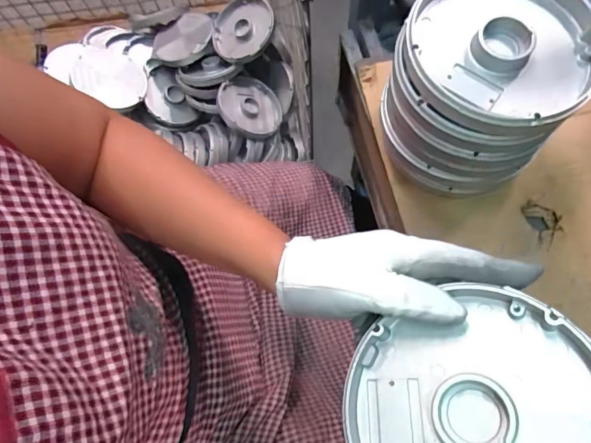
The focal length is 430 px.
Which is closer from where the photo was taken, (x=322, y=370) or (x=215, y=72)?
(x=322, y=370)

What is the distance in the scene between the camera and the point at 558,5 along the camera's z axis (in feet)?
1.063

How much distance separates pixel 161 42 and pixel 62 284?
84.8cm

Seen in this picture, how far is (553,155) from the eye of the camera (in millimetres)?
422

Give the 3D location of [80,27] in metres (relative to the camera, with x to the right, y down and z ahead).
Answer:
(-0.644, -0.583, 1.312)

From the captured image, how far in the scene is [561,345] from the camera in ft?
0.753

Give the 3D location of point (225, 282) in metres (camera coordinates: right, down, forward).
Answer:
(-0.079, 0.069, 0.488)

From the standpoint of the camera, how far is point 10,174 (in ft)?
0.752

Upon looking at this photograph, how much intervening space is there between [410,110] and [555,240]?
0.651 ft

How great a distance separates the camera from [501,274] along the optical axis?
0.240 meters

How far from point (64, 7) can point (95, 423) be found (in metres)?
1.403

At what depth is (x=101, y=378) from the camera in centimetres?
23.0

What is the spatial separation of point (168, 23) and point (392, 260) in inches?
35.94

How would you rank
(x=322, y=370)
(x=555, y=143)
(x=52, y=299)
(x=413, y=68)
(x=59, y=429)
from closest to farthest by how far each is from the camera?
(x=59, y=429) → (x=52, y=299) → (x=413, y=68) → (x=555, y=143) → (x=322, y=370)

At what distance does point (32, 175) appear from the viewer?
23.9 cm

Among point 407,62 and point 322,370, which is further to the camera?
point 322,370

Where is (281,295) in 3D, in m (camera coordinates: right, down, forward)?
(-0.009, 0.047, 0.274)

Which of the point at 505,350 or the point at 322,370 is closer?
the point at 505,350

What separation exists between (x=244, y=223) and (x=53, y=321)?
0.133 m

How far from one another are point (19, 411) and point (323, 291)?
0.154 meters

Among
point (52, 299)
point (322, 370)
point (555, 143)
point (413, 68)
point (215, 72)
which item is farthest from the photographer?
point (215, 72)

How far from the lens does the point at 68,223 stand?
0.244 m

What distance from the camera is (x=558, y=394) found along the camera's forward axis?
0.222 m
